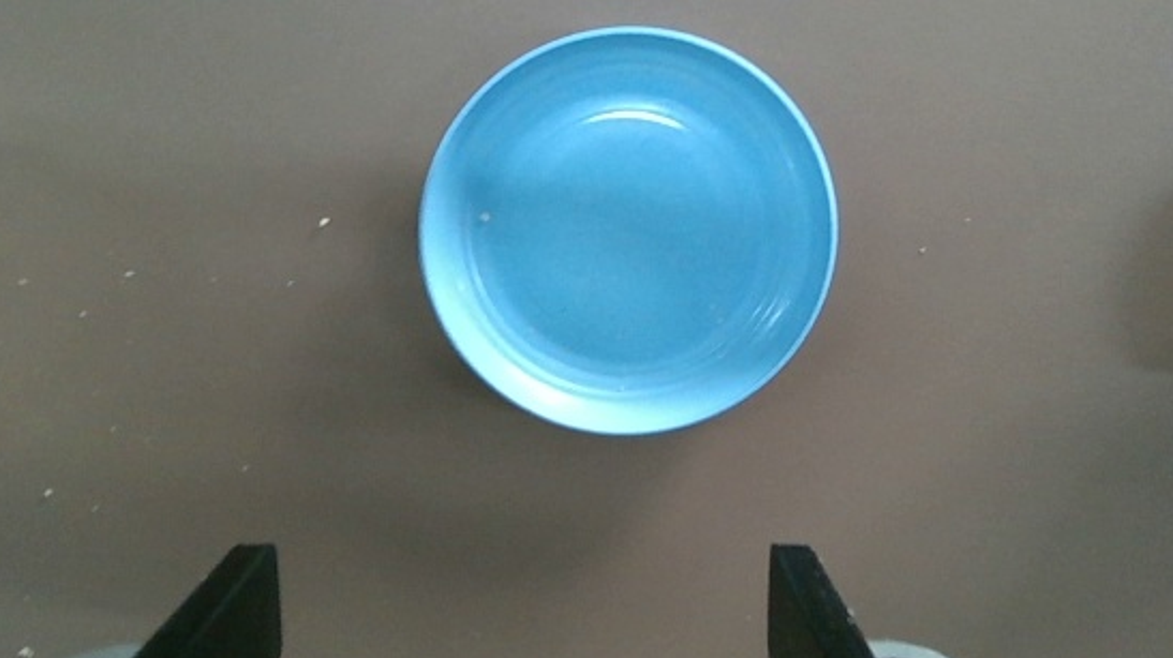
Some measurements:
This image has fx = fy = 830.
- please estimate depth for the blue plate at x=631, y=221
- 41.4 cm.
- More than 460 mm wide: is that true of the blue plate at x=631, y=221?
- No.
